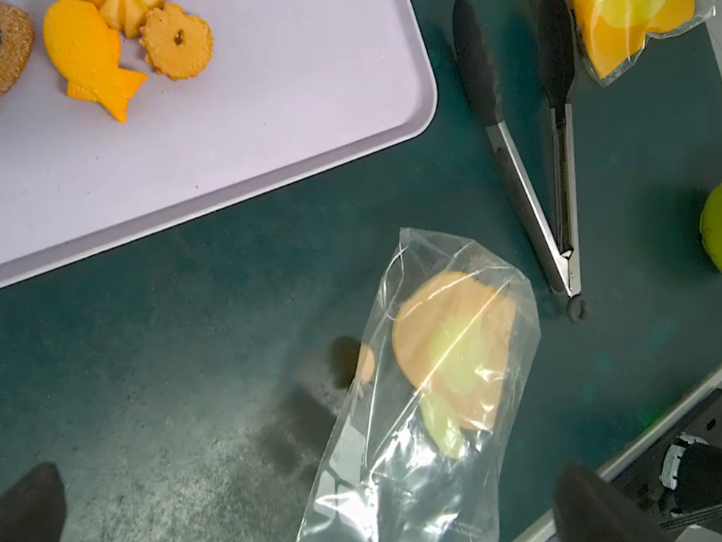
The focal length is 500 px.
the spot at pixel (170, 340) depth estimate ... 10.8 in
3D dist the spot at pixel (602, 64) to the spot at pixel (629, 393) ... 10.4 in
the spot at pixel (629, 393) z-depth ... 18.5 in
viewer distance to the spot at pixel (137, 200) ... 10.4 in
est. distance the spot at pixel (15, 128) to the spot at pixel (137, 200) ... 2.7 in
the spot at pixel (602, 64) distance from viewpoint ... 16.9 in
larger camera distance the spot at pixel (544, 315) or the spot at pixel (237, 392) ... the spot at pixel (544, 315)
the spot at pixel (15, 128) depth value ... 9.2 in
